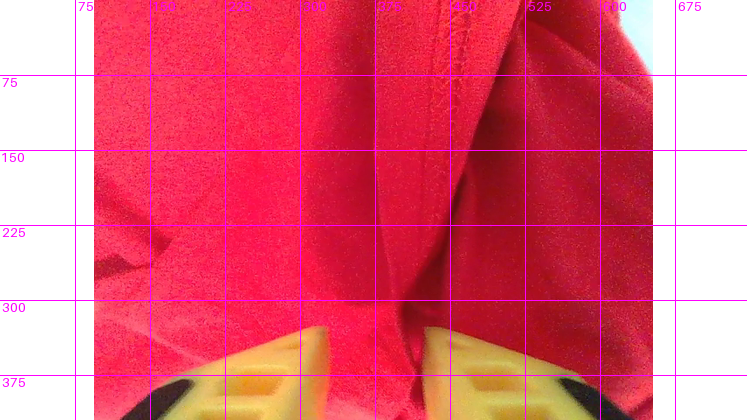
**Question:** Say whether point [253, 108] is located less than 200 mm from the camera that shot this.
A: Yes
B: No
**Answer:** A

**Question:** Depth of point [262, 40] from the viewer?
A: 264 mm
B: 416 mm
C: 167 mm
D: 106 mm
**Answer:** D

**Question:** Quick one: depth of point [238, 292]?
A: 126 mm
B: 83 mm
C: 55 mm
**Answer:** A

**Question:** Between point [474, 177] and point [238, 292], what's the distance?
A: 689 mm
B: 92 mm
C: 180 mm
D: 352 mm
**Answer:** B

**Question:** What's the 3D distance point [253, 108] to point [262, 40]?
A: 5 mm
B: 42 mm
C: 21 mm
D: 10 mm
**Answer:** C

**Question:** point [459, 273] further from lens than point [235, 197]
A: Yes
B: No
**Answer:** B

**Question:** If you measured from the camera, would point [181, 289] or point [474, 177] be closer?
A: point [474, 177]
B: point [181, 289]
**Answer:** A

